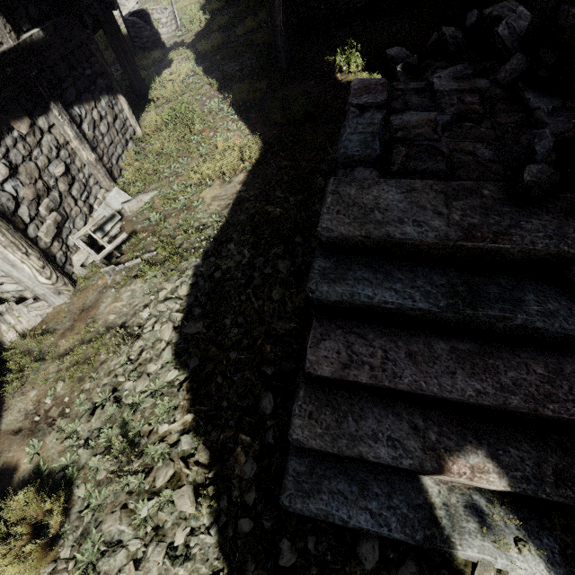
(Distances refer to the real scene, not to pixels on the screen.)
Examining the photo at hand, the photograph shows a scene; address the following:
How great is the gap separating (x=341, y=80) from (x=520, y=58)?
3369 mm

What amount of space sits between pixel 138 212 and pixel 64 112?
6.26 ft

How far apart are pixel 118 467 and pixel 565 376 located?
4302 mm

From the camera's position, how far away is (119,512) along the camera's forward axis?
113 inches

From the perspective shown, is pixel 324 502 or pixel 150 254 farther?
pixel 150 254

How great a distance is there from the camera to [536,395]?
7.29 feet

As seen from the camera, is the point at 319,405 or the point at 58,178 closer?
the point at 319,405

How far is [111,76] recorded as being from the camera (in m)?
6.54

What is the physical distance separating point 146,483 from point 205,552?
0.89m

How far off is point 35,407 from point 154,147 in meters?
5.70

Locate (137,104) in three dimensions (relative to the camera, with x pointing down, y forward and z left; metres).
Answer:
(-5.61, 8.82, 4.59)

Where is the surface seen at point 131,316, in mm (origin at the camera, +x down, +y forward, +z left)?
(428, 4215, 2285)

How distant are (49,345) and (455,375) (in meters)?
5.23

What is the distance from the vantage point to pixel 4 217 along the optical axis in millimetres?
3789

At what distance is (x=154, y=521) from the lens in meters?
2.78

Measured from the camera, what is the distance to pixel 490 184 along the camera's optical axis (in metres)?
2.75

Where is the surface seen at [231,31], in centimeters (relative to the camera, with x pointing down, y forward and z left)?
(-896, 1008, 197)

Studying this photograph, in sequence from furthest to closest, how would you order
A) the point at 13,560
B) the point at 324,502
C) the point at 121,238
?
the point at 121,238 → the point at 13,560 → the point at 324,502

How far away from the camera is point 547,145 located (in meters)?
2.72

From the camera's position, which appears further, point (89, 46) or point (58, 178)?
point (89, 46)

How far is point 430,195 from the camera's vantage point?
108 inches

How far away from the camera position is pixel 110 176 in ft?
19.8

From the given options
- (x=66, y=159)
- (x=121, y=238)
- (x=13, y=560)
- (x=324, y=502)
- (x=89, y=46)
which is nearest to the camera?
(x=324, y=502)
